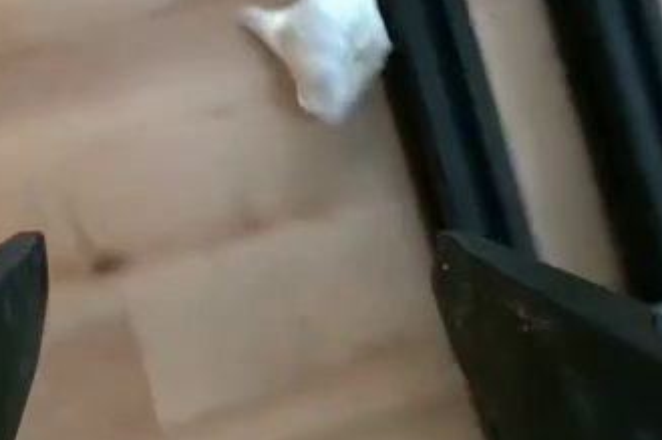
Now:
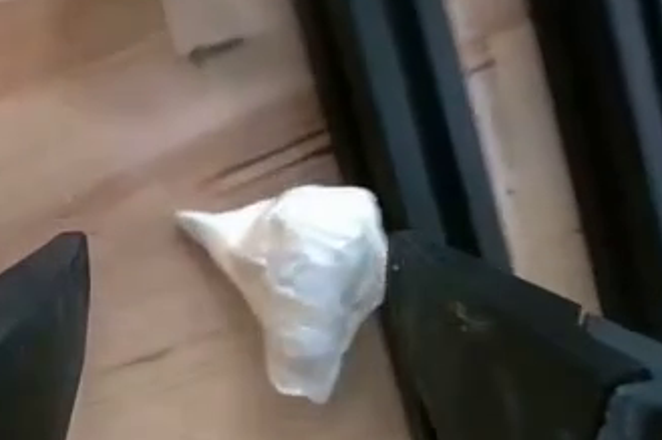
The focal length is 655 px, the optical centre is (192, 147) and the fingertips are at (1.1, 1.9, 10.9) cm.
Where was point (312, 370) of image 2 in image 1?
[326, 93]
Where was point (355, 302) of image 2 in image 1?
[358, 49]
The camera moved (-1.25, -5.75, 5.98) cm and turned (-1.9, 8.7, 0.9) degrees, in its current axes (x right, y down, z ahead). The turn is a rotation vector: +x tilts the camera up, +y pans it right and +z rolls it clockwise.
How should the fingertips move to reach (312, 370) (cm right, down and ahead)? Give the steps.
Match in image 1: (326, 93)
Lens distortion: small
Corrected for the turn = (326, 93) rotated by (1.9, -8.7, -0.9) degrees = (224, 71)
Shift in y = 71 − 370 = -299 px
Pixels from centre = 71 − 147 = -76 px
Depth = (focal length × move down − pixels from centre × move ahead) ÷ shift = (655 × (-5.75) − (-76) × 5.98) ÷ (-299) = (-3766.25 − (-454.48)) ÷ (-299) = -3311.77 ÷ (-299) = 11.1 cm
Right of the camera = (x − centre x) × depth ÷ focal length = (312 − 192) × 11.1 ÷ 655 = 2.0 cm
Down from the camera = (y − centre y) × depth ÷ focal length = (370 − 147) × 11.1 ÷ 655 = 3.8 cm
From the fingertips = (right, down, depth) − fingertips = (2.0, 3.8, 11.1) − (1.1, 1.9, 10.9) = (0.9, 1.9, 0.2) cm
Between the fingers? no
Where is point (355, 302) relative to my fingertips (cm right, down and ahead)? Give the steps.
Match in image 1: (358, 49)
Lens distortion: small
Corrected for the turn = (358, 49) rotated by (1.9, -8.7, -0.9) degrees = (254, 28)
Shift in y = 28 − 302 = -274 px
Pixels from centre = 28 − 147 = -119 px
Depth = (focal length × move down − pixels from centre × move ahead) ÷ shift = (655 × (-5.75) − (-119) × 5.98) ÷ (-274) = (-3766.25 − (-711.62)) ÷ (-274) = -3054.63 ÷ (-274) = 11.1 cm
Right of the camera = (x − centre x) × depth ÷ focal length = (355 − 192) × 11.1 ÷ 655 = 2.8 cm
Down from the camera = (y − centre y) × depth ÷ focal length = (302 − 147) × 11.1 ÷ 655 = 2.6 cm
From the fingertips = (right, down, depth) − fingertips = (2.8, 2.6, 11.1) − (1.1, 1.9, 10.9) = (1.7, 0.7, 0.2) cm
Between the fingers? yes
